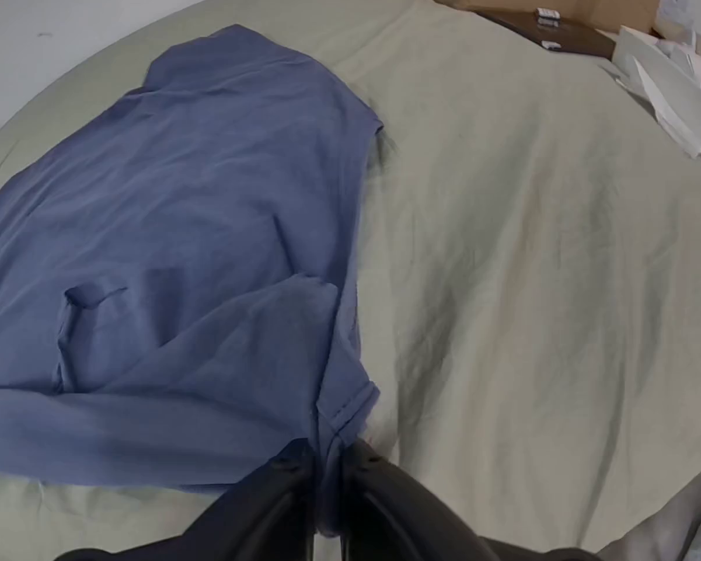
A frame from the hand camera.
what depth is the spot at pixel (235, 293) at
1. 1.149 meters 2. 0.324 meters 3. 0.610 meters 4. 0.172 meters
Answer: 4
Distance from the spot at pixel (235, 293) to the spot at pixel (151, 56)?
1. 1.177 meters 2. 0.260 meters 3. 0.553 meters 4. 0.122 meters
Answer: 3
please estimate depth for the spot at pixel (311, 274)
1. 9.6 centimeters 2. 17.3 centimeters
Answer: 2
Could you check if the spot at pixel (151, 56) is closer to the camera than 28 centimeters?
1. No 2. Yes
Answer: 1
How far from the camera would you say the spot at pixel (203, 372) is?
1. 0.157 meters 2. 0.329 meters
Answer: 1
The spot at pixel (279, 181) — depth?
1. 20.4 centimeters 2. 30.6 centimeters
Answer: 1
